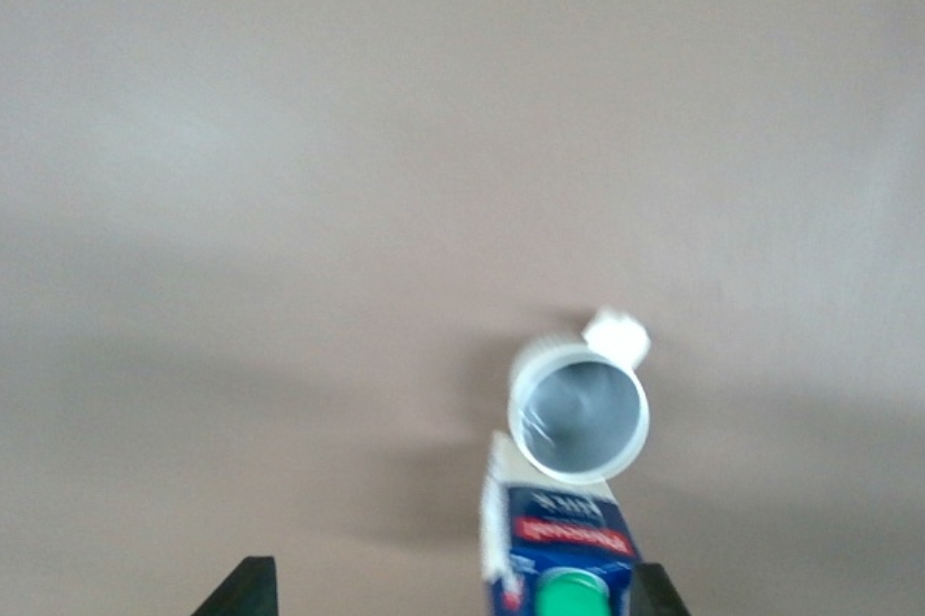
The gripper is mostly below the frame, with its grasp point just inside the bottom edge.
Is the dark blue milk carton at 557,548 less than 0.3 m away from the gripper tips or not? (Y/N)
=> Y
